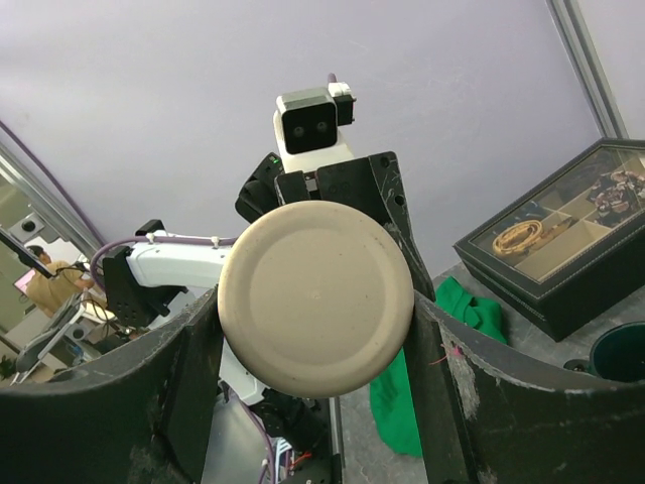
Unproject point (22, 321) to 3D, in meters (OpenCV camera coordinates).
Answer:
(-2.854, 0.750, 3.733)

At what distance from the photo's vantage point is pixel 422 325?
0.378 ft

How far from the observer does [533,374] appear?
7.0 centimetres

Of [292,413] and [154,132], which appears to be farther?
[154,132]

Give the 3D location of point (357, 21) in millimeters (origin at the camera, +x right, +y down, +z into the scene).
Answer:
(67, -402, 713)

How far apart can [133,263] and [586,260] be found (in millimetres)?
577

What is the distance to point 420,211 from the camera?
0.85 meters

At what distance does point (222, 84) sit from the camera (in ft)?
2.44

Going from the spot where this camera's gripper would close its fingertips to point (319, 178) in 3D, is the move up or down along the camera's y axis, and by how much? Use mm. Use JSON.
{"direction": "up", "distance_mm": 68}

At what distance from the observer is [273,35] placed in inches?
28.28

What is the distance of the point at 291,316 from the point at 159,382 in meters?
0.04

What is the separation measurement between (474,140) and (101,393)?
33.19 inches

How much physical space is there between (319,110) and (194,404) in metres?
0.23

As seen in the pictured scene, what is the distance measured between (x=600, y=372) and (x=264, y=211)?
1.214ft

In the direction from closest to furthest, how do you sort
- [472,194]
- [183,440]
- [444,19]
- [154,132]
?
[183,440], [444,19], [154,132], [472,194]

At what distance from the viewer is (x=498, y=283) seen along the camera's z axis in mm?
619

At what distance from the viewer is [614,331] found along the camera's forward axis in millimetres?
403

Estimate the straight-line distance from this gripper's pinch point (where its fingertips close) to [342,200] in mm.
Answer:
157

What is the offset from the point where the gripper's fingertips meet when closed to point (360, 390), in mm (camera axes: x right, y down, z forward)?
(72, 241, 546)

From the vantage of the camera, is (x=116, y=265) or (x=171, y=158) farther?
(x=171, y=158)

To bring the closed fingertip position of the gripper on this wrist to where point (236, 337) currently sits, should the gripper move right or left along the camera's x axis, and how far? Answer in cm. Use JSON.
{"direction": "left", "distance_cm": 2.3}

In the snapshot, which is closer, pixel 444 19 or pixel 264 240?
pixel 264 240

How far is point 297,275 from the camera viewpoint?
121 mm

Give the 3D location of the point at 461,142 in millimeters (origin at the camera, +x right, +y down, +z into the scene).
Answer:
(284, -203, 796)

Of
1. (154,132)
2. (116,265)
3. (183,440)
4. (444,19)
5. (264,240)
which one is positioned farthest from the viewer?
(154,132)

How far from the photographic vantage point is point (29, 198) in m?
0.79

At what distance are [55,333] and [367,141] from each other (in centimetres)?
78.1
